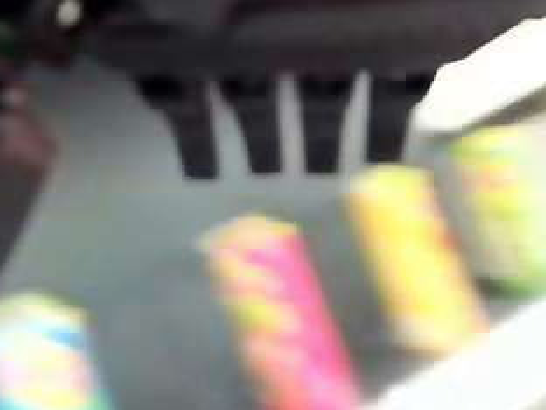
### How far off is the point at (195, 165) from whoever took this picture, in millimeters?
139

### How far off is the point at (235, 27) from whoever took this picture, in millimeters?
59

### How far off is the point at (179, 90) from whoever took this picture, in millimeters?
106

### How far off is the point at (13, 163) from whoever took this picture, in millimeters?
76

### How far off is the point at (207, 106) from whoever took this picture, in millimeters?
115

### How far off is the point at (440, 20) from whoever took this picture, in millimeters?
59

